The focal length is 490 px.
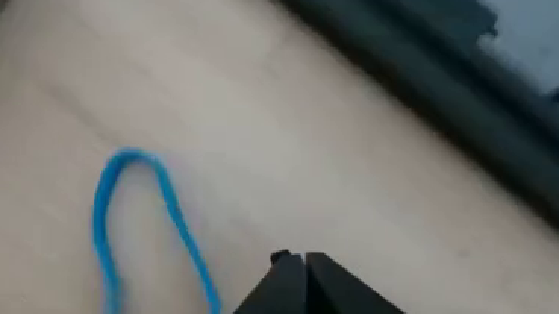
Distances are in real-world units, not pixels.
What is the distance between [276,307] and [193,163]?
69mm

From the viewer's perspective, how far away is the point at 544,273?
5.38 inches

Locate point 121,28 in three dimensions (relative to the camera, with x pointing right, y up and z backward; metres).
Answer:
(-0.046, 0.037, -0.142)

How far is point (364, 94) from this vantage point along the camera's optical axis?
14.2cm

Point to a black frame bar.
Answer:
[450, 81]

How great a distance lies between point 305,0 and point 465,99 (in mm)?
51

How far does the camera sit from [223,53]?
5.58 inches

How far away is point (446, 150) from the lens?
142 millimetres

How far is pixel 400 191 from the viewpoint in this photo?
13.9 cm

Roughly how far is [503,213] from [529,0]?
2.38 inches

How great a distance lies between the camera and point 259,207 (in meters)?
0.14

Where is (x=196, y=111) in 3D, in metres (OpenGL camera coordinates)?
(-0.024, 0.013, -0.139)

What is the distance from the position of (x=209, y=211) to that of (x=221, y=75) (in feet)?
0.13

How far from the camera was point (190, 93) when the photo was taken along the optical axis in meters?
0.14

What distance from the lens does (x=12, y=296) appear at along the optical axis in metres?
0.13
